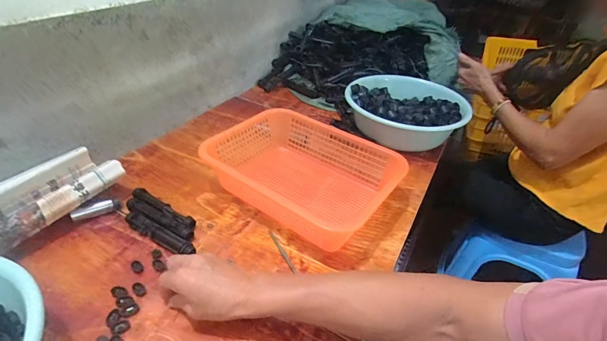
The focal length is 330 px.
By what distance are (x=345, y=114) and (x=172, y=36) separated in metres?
0.464

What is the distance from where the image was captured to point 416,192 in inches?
26.72

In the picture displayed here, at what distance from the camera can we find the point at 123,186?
0.644 meters

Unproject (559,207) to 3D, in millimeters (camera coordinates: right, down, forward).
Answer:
(596, 87, 770)

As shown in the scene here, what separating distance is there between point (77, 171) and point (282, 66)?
0.671 meters

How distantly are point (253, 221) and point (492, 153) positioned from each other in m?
0.963

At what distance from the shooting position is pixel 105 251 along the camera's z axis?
0.524 m

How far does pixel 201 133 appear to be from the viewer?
2.669ft

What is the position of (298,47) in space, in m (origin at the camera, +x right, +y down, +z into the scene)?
(-0.015, -0.401, 1.073)

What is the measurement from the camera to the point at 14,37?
1.625ft

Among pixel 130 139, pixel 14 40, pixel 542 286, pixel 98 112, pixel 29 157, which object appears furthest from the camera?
pixel 130 139

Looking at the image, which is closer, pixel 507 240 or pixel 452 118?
pixel 452 118

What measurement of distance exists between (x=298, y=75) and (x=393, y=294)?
80.1 centimetres

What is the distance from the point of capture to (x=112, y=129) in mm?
681

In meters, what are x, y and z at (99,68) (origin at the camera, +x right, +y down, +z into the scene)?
(-0.383, -0.192, 0.622)

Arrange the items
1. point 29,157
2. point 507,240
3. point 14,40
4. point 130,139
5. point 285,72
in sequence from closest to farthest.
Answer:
point 14,40
point 29,157
point 130,139
point 507,240
point 285,72

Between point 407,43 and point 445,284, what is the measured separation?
935 millimetres

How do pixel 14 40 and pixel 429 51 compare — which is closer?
pixel 14 40

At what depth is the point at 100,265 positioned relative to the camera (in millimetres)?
503

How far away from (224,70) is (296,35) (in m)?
0.331

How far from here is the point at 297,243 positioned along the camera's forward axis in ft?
1.830

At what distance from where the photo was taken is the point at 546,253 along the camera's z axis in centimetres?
86.5

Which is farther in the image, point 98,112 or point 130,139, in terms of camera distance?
point 130,139
